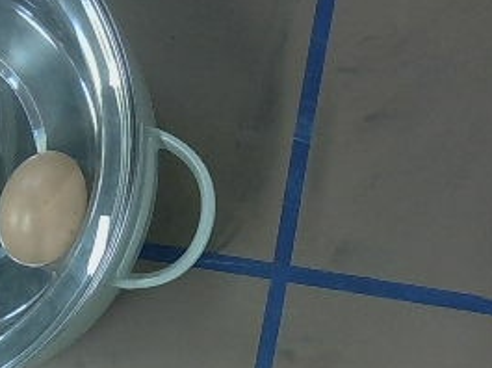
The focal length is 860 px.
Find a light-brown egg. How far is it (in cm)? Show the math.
Pixel: (45, 199)
Edge pixels: (41, 153), (41, 264)
Apparent size = 264 - 153 = 111 px
True size ~ 5.6 cm
Distance from the camera = focal length * true size / apparent size = 860 * 5.6 / 111 = 43.4 cm
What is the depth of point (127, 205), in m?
0.36
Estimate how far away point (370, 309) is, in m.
0.50
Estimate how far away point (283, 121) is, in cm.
49.0
